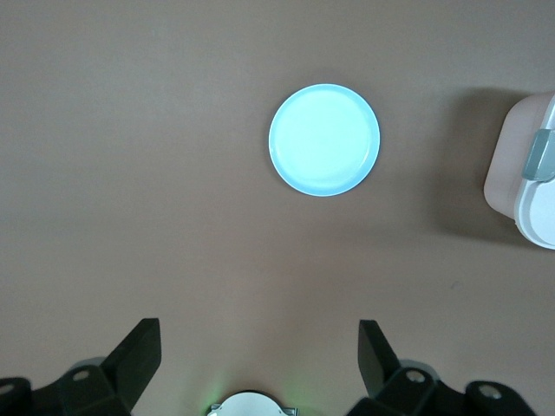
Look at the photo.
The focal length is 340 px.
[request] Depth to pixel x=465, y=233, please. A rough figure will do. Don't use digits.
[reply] six hundred four millimetres
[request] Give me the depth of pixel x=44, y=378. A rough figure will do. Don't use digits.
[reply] seven hundred nineteen millimetres
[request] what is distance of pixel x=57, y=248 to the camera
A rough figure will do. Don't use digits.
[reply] six hundred forty-six millimetres
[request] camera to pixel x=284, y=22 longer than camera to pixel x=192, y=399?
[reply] no
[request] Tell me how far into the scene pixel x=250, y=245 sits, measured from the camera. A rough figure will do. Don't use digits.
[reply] six hundred twenty-eight millimetres
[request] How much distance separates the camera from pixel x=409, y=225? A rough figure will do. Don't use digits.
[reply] six hundred six millimetres
